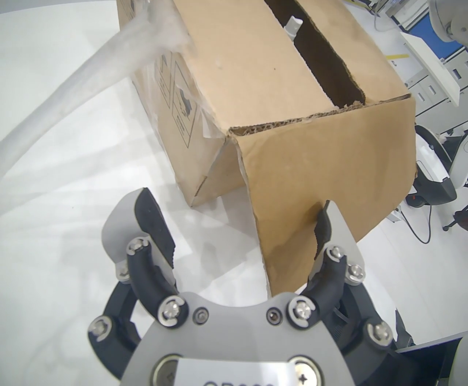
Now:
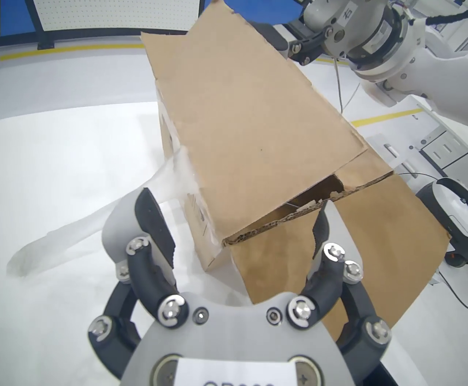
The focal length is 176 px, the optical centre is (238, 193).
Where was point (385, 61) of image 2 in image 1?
out of view
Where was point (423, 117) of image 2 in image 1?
[402, 65]
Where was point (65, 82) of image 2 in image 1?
out of view
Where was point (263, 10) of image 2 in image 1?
out of view
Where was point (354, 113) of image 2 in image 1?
hidden
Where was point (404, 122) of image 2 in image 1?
hidden
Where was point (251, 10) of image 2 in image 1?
out of view
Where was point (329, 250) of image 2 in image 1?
on the gripper
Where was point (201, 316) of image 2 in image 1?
on the gripper
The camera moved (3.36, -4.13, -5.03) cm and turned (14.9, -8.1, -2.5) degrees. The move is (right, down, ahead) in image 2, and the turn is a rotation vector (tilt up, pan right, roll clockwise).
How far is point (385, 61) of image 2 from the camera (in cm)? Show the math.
In image 1: out of view, so can't triangulate
Depth ≈ 17.8 cm
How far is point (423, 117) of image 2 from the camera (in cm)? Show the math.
In image 1: (402, 65)
Lens distortion: too large to triangulate
Depth ≈ 281.0 cm
